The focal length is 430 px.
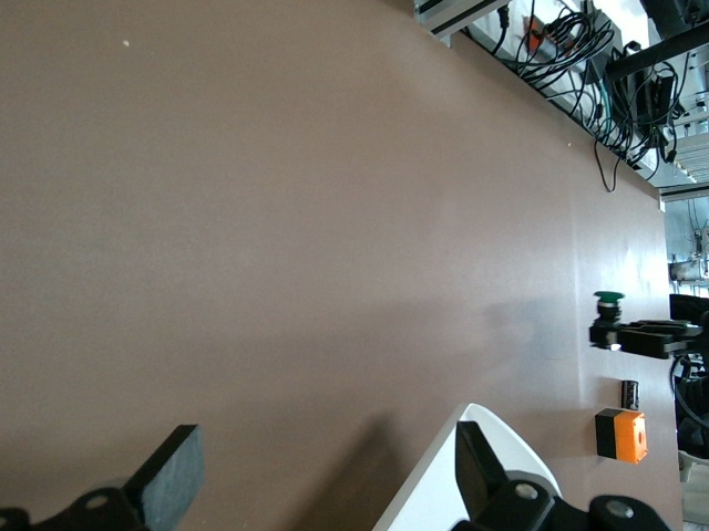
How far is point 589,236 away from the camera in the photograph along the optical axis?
84.6cm

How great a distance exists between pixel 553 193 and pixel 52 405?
734mm

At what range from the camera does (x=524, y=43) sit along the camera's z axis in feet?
2.132

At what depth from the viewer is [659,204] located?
1.284 metres

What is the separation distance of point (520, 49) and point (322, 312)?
530 mm

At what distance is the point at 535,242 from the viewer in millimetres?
667

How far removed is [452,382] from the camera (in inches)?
19.32

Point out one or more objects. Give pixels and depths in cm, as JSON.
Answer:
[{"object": "black block", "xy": [629, 394], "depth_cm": 94.5}, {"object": "orange cube", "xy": [620, 433], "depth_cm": 78.6}]

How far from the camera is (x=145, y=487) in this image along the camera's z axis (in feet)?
0.373

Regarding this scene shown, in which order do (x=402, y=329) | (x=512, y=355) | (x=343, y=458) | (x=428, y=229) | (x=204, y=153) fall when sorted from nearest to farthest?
(x=204, y=153)
(x=343, y=458)
(x=402, y=329)
(x=428, y=229)
(x=512, y=355)

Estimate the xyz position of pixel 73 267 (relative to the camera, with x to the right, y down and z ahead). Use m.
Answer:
(-0.162, -0.002, 0.243)

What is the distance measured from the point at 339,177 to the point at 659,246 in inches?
50.10

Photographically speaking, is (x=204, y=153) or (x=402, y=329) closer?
(x=204, y=153)

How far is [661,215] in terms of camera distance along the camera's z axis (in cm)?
131.8

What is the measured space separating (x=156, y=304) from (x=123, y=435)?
80mm

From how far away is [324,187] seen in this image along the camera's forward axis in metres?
0.375

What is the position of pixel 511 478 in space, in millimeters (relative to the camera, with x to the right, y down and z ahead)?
(44, 59, 122)

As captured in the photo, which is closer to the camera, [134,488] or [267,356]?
[134,488]
